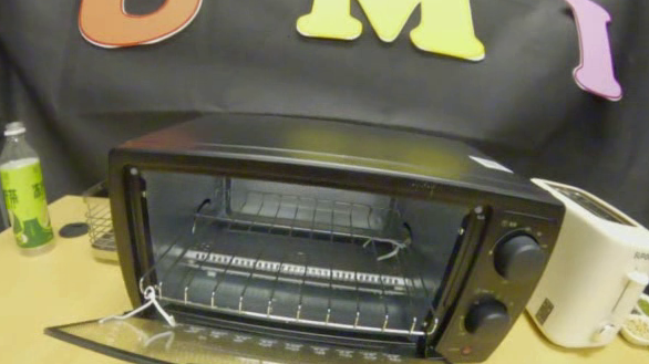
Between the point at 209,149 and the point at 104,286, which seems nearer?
the point at 209,149

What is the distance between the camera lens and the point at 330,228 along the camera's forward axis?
1.468 feet

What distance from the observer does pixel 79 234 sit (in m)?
0.467

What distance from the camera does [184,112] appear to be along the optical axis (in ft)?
1.936

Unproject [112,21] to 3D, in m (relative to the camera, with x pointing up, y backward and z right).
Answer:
(0.387, -0.554, -0.383)

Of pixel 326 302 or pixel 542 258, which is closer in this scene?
pixel 542 258

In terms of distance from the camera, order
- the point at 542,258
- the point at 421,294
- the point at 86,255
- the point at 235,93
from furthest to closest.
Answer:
the point at 235,93
the point at 86,255
the point at 421,294
the point at 542,258

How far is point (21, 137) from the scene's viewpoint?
0.348 meters

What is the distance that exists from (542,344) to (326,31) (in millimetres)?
611

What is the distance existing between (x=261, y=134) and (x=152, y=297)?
18.8 centimetres

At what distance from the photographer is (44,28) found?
1.741ft

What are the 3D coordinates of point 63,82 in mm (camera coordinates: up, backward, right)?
(263, -567, -500)

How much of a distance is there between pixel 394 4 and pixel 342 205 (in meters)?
0.445

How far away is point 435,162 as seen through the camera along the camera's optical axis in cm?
27.1

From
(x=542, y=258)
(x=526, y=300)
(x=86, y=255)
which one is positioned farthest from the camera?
(x=86, y=255)

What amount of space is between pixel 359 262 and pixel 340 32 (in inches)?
17.68

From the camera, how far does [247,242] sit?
0.400m

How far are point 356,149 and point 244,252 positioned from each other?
0.628 ft

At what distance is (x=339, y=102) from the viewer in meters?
0.599

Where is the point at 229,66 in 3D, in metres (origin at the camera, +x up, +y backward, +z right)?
(0.233, -0.583, -0.152)

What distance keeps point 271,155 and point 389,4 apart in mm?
532

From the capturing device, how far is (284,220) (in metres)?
0.455
